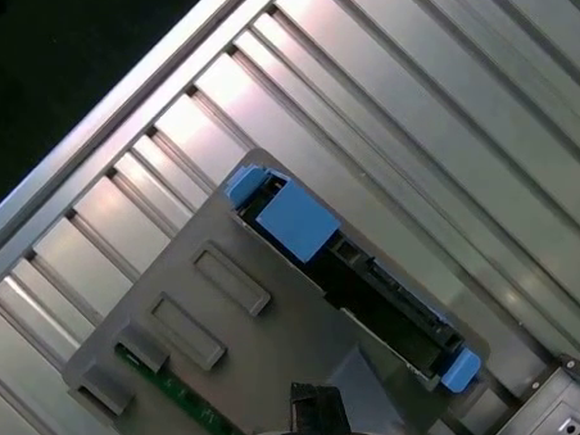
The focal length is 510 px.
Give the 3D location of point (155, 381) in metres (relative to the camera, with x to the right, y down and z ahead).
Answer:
(-0.084, 0.102, 0.320)

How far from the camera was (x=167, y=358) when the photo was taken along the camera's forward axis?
34.2cm

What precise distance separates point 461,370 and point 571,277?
215 millimetres

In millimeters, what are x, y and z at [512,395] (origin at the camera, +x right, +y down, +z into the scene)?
(157, 126, 363)

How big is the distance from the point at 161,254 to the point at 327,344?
12.8 cm

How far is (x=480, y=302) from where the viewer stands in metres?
0.358

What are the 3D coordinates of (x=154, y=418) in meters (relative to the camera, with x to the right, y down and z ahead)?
(-0.091, 0.136, 0.346)

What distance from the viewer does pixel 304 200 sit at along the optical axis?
19.3 cm

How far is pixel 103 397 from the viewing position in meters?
0.322

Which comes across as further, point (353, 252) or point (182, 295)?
point (182, 295)

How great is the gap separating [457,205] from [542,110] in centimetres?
9.1

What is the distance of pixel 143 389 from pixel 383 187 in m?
0.213

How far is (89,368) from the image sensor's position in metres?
0.333

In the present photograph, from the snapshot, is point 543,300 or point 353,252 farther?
point 543,300

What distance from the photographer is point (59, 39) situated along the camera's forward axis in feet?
3.679

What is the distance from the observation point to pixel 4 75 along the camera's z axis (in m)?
1.119

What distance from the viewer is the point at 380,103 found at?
13.90 inches

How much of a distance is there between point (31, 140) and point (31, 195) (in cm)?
89.1

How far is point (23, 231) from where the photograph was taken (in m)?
0.347

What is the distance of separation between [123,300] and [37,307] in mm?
62
